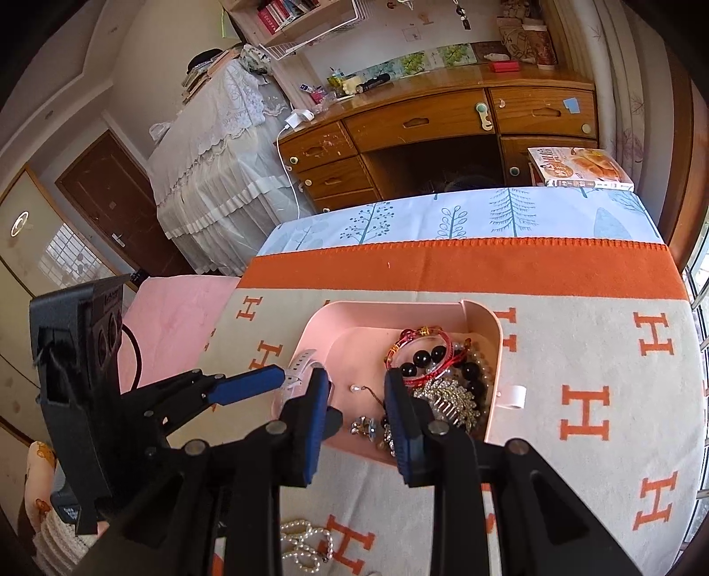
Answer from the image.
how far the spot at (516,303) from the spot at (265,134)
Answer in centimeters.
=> Straight-line distance, the spot at (516,303) to the spot at (265,134): 126.3 cm.
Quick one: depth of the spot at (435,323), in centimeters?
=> The estimated depth of the spot at (435,323) from the camera is 23.4 cm.
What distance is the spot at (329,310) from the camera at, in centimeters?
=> The spot at (329,310) sits 26.8 cm from the camera.
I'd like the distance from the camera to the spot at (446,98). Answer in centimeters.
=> Along the camera's viewing axis, the spot at (446,98) is 59.0 cm out.
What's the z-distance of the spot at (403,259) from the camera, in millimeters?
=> The camera sees the spot at (403,259) at a depth of 321 mm.
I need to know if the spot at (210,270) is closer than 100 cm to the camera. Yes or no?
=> no
